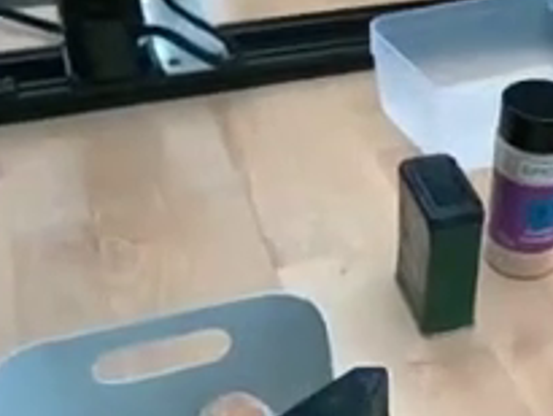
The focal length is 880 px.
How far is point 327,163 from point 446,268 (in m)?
0.184

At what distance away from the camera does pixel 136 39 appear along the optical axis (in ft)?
2.212

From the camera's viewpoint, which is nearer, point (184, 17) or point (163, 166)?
point (163, 166)

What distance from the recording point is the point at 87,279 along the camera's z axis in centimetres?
53.5

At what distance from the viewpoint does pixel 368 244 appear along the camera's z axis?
0.542m

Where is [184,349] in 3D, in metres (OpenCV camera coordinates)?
(-0.042, 0.069, 0.443)

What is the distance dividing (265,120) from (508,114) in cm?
24.1

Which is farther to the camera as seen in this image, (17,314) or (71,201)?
(71,201)

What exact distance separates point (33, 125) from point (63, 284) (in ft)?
0.586

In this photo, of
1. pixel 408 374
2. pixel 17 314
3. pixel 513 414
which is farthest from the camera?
pixel 17 314

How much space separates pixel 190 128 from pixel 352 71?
5.55 inches

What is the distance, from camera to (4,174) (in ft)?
2.046

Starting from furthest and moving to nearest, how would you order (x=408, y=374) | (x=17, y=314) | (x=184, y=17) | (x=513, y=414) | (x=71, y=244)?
(x=184, y=17), (x=71, y=244), (x=17, y=314), (x=408, y=374), (x=513, y=414)

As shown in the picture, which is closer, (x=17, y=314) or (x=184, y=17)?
(x=17, y=314)

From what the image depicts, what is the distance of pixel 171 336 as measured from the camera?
1.281 ft

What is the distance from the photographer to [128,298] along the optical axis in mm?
519

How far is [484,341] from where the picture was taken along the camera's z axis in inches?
18.46

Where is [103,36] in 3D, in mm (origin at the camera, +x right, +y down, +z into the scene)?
(-115, -119, 660)

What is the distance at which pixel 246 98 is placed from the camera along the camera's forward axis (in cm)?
68.7

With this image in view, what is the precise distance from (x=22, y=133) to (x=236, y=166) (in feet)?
0.504

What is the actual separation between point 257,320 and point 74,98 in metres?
0.333

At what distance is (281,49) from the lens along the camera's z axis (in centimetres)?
71.7

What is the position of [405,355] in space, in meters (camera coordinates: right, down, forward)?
(0.070, 0.079, 0.467)
